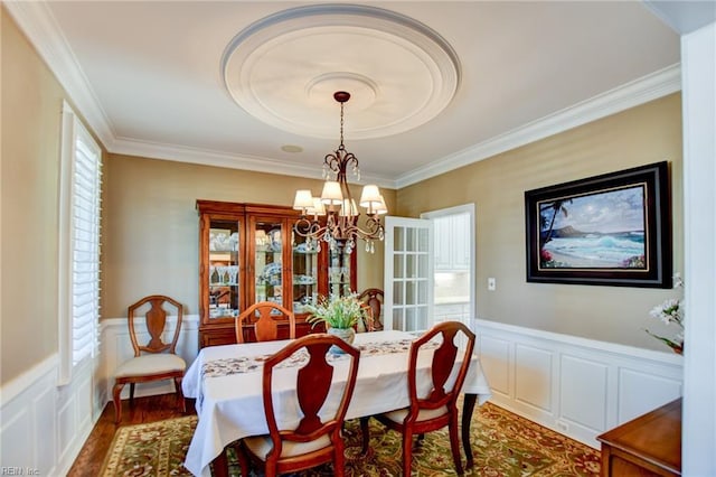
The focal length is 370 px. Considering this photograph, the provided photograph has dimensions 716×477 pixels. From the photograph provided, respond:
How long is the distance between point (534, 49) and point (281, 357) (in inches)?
84.1

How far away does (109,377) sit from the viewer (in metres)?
3.70

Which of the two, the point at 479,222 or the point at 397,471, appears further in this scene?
the point at 479,222

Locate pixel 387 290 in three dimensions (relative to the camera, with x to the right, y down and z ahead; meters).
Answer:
(0.35, 0.62, 4.46)

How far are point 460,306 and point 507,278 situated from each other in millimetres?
2084

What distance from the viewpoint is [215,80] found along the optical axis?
98.1 inches

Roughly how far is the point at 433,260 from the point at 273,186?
7.18 feet

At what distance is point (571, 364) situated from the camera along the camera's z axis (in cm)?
296

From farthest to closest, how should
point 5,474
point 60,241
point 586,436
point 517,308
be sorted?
point 517,308 → point 586,436 → point 60,241 → point 5,474

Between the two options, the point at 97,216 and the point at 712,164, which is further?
the point at 97,216

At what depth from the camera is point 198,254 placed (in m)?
4.08

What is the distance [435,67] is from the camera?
2262mm

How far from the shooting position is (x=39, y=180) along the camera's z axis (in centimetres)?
200

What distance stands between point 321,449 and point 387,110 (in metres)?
2.32

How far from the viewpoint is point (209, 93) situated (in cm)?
269

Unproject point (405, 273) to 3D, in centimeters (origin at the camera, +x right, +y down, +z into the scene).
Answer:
(59, 44, 464)

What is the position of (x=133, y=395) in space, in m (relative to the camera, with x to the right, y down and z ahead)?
(-2.22, 1.55, 3.70)

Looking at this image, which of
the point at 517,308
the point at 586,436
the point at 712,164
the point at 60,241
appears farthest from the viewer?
the point at 517,308

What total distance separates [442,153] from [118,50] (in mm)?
3046

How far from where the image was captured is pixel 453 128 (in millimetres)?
3342

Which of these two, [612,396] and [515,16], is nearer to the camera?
[515,16]

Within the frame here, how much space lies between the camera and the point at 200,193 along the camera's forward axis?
13.7 feet

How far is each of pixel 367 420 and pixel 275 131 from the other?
2.54 m
